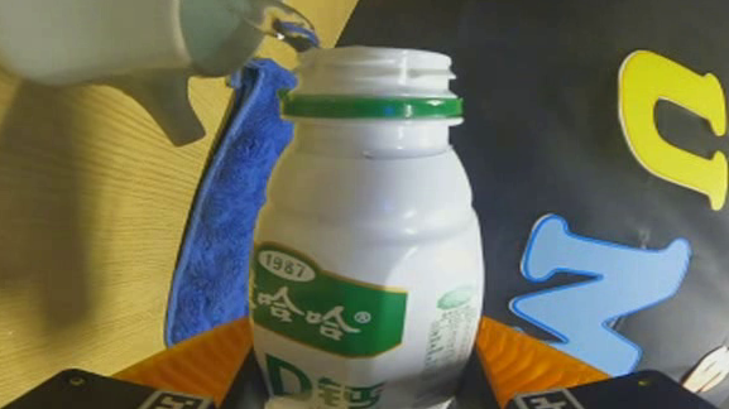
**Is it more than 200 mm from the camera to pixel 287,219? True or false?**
false

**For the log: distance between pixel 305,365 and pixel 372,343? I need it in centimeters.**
about 2.1 cm

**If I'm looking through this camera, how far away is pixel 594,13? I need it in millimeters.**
about 514 mm

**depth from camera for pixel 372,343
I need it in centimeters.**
about 8.3 cm

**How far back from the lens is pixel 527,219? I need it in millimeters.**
about 513 mm

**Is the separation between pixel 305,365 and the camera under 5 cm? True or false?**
false

